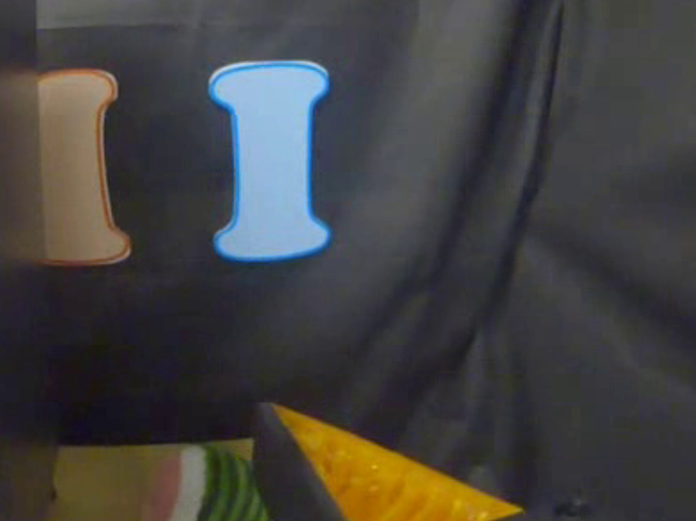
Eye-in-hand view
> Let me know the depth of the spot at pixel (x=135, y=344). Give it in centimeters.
Approximately 84.0 cm
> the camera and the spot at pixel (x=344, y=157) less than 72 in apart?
Yes
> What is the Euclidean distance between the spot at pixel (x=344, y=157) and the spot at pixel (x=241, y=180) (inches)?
Approximately 5.9 in
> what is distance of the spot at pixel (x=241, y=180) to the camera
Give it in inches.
Approximately 31.2 in
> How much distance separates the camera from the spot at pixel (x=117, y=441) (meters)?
Approximately 0.896 m
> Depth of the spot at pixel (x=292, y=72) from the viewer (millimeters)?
Approximately 759 mm
